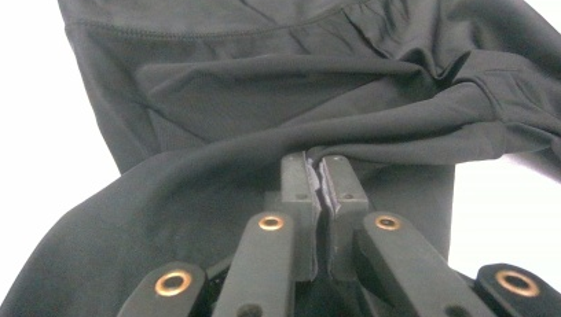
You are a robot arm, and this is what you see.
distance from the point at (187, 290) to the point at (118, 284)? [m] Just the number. 0.049
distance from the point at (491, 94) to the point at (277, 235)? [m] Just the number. 0.145
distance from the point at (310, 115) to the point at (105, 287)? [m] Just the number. 0.116
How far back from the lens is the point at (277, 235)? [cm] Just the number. 6.6
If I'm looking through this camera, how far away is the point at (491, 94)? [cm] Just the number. 14.9
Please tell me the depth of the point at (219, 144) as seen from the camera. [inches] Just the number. 4.3
